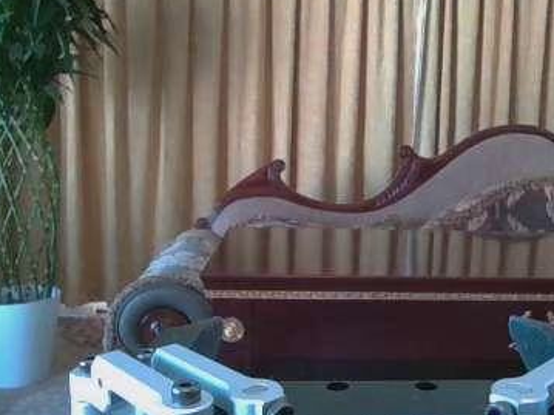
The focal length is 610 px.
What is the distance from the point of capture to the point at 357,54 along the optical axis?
3075 mm

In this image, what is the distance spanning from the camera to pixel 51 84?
2.483 metres

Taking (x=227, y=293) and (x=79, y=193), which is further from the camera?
(x=79, y=193)

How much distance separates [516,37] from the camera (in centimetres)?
309.4

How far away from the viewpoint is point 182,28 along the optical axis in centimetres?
307.5

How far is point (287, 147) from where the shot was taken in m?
3.150

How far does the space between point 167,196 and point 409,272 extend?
2289mm

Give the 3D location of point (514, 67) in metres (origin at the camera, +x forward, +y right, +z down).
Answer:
(3.119, 1.269, -0.751)

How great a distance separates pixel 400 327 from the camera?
104.9 centimetres

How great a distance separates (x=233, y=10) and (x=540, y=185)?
5.638 ft

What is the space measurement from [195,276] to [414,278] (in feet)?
3.042

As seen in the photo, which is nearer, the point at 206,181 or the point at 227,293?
the point at 227,293

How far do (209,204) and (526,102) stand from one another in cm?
177.2

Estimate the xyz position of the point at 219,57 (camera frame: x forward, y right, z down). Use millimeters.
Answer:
(3097, -285, -758)

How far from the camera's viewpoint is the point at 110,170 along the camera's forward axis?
312.6 centimetres

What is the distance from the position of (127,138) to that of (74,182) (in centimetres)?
34.5

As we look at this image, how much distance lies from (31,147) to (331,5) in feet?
5.177

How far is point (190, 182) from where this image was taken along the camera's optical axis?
3.202 m

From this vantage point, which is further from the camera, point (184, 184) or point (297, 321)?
point (184, 184)

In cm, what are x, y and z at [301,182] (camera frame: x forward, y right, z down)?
(316.4, 13.2, -12.9)

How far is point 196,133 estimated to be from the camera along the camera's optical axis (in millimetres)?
3159
